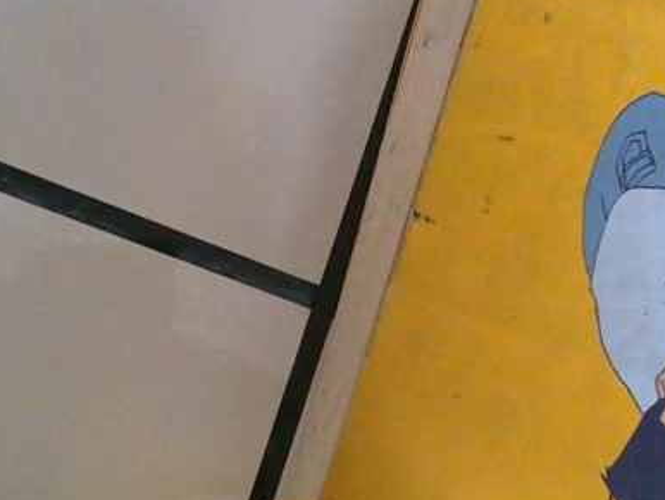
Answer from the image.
| pixel <88, 259> camera range | 9.5 centimeters. |
| pixel <83, 212> z distance from camera | 9.5 centimeters. |
| Distance (pixel <26, 19>, pixel <509, 399>) | 8.9 centimeters. |
| pixel <383, 309> camera range | 9.8 centimeters. |
| d(pixel <83, 212>, pixel <88, 259>) | 0.7 centimeters. |
| pixel <509, 399> depth estimate | 10.4 centimeters. |
